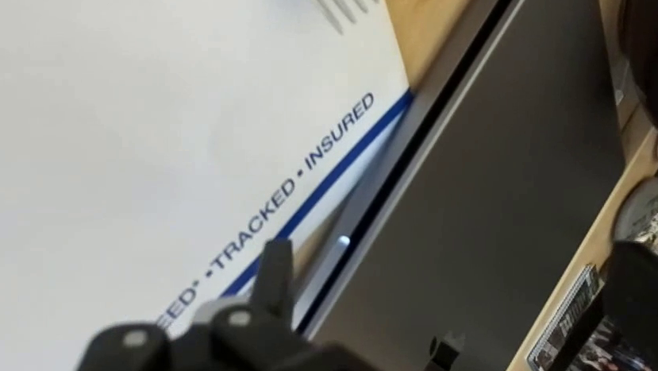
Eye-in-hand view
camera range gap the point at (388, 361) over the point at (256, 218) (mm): 80
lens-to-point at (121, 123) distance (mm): 142
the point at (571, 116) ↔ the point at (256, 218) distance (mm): 195
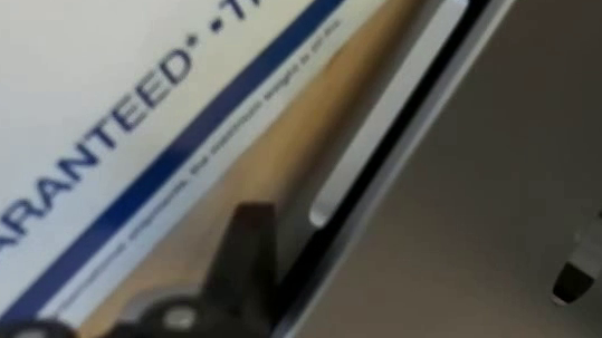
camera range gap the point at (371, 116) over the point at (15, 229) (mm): 37
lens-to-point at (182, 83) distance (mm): 134
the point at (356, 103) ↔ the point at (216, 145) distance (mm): 35
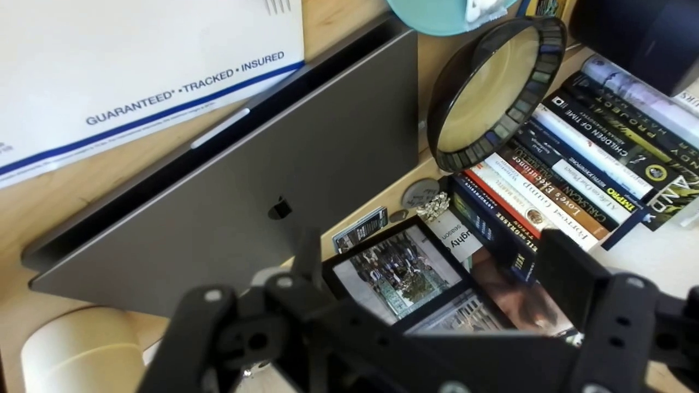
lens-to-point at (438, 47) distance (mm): 415
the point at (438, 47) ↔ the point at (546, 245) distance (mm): 317
